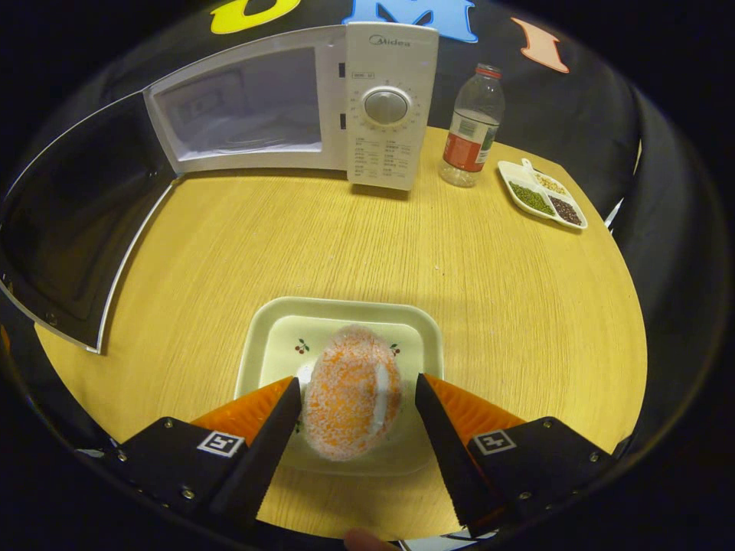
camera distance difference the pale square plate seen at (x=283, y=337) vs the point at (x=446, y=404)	8 cm
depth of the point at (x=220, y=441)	6 cm
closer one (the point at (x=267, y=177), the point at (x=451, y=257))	The point at (x=451, y=257)
